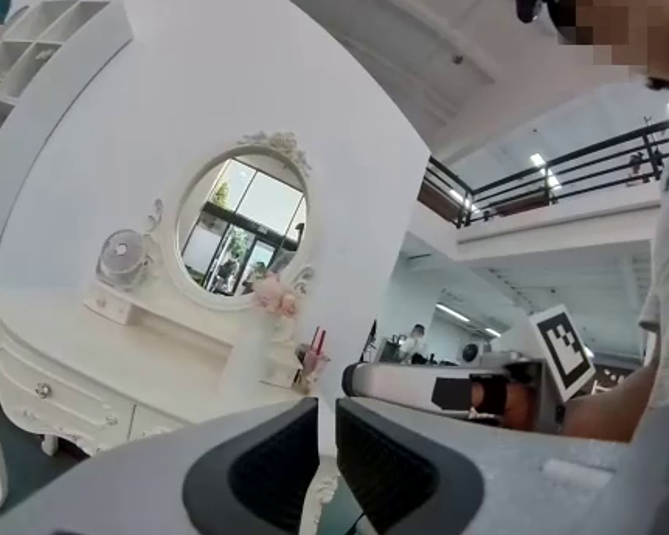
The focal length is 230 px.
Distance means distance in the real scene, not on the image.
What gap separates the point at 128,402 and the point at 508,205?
3976mm

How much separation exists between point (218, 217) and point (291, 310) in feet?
1.716

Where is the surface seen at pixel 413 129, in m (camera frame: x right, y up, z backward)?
(0.427, 0.749, -1.152)

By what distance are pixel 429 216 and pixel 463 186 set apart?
3.419ft

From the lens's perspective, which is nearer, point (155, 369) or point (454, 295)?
point (155, 369)

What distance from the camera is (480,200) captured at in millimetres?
3220

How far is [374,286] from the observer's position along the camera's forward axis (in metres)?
0.993

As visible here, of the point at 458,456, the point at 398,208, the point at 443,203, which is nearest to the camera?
the point at 458,456

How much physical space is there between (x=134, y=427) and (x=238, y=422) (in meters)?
0.497

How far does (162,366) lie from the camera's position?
0.463 metres

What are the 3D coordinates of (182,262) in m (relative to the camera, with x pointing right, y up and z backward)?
(-0.531, 0.023, -0.734)

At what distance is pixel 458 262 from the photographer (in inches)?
123.13

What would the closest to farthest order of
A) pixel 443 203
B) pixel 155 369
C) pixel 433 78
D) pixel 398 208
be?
1. pixel 155 369
2. pixel 398 208
3. pixel 443 203
4. pixel 433 78

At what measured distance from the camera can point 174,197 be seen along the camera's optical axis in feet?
2.340

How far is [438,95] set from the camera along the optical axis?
13.369 ft

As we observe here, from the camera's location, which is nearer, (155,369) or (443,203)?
(155,369)

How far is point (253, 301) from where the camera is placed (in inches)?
20.89

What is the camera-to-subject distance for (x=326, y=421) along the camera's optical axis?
576 millimetres

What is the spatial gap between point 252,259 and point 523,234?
2793 mm

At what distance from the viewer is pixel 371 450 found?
7.4 cm

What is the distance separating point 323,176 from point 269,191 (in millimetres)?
225

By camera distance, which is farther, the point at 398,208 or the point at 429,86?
the point at 429,86

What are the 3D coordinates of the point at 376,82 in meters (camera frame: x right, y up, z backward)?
(0.230, 0.998, -1.091)
